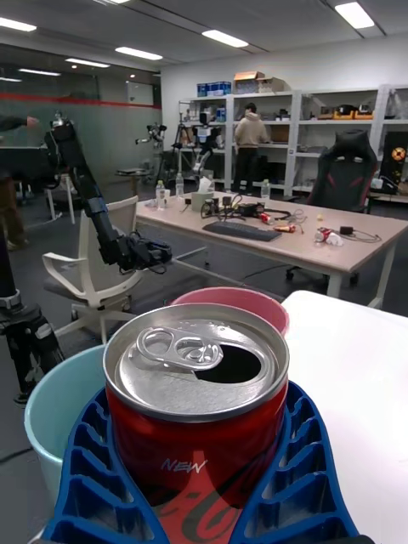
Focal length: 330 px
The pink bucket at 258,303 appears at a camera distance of 20 in.
